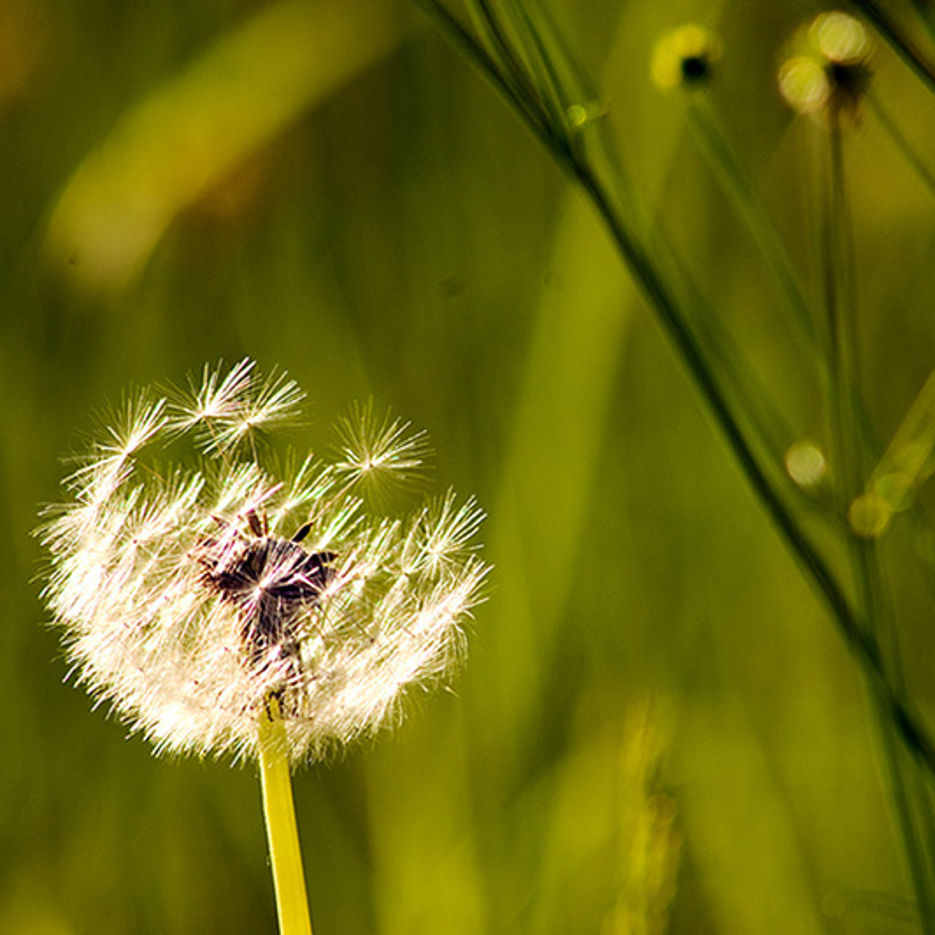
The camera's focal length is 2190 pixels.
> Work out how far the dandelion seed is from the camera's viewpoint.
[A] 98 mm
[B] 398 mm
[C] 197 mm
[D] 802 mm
C
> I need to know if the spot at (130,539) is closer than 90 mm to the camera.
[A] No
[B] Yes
A
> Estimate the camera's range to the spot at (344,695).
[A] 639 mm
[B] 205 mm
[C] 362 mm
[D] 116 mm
B
